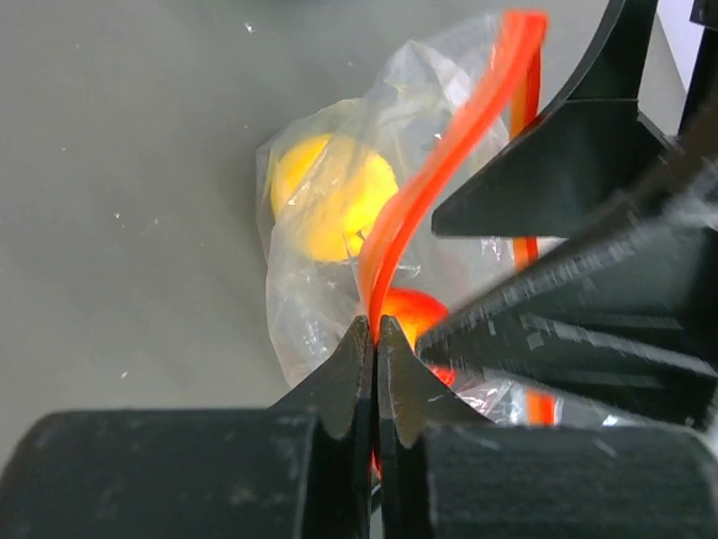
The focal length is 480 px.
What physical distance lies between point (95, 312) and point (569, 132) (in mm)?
263

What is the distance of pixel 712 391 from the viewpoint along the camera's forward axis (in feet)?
0.373

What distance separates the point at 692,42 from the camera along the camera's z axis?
58.3cm

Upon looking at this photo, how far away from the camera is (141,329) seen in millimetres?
290

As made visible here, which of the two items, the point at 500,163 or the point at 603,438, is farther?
the point at 500,163

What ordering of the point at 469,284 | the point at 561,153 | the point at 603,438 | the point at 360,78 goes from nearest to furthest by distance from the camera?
1. the point at 603,438
2. the point at 561,153
3. the point at 360,78
4. the point at 469,284

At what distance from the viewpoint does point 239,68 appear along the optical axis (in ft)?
1.070

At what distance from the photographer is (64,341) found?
271 millimetres

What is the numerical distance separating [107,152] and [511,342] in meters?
0.260

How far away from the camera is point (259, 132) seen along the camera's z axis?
0.330 m

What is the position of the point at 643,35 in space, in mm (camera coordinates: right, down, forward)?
(100, -83, 164)

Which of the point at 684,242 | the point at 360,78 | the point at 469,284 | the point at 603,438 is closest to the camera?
the point at 603,438

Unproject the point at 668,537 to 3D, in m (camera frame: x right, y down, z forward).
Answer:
(0.019, 0.017, 0.029)

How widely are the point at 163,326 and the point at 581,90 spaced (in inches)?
10.06

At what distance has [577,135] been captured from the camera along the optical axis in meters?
0.183

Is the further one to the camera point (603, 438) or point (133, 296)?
point (133, 296)

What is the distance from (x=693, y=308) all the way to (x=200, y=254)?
0.266 meters

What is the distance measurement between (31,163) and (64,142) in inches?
0.82

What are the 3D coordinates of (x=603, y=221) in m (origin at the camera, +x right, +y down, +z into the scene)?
(0.060, -0.012, 0.115)

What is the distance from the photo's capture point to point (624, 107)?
0.575ft

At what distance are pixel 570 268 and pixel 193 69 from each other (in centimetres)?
28.2

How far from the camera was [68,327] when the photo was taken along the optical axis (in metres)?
0.272

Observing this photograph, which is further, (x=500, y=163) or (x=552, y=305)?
(x=500, y=163)
